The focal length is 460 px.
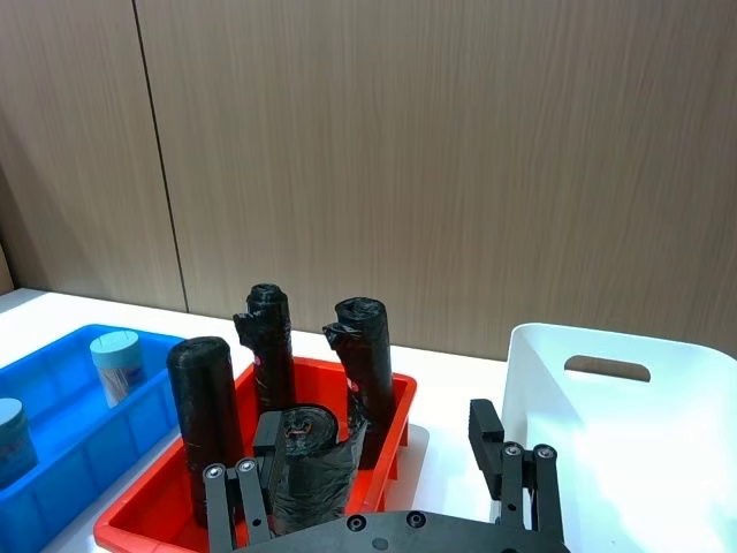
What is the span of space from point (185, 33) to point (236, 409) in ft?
1.633

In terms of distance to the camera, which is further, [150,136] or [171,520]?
[150,136]

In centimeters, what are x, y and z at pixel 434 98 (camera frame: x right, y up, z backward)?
(8.0, 20.7, -52.5)

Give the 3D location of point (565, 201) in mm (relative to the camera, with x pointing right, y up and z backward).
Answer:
(231, 88, -523)

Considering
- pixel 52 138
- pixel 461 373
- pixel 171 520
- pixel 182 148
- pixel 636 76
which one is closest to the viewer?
pixel 171 520

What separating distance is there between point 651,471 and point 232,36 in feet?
2.211

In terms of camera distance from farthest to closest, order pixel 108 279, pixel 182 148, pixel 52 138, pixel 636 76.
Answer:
pixel 108 279 → pixel 52 138 → pixel 182 148 → pixel 636 76

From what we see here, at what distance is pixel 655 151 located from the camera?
478 millimetres

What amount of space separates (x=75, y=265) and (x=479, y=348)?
2.311 feet

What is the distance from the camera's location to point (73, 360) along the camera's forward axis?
1.780 feet

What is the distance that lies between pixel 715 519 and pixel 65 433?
62.9cm

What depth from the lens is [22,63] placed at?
0.669m

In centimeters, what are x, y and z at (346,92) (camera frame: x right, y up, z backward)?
(-2.4, 22.5, -55.3)

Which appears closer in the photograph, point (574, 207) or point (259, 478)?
point (259, 478)

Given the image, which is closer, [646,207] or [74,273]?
[646,207]

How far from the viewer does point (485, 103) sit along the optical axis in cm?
51.1

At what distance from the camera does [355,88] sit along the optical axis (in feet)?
1.796

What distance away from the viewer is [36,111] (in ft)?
2.281

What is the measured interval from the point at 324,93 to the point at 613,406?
484 mm

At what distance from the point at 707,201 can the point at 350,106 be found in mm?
412

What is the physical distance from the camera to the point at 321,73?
0.553 metres

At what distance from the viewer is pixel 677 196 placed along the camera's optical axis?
0.487 metres

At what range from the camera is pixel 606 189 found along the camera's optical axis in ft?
1.658
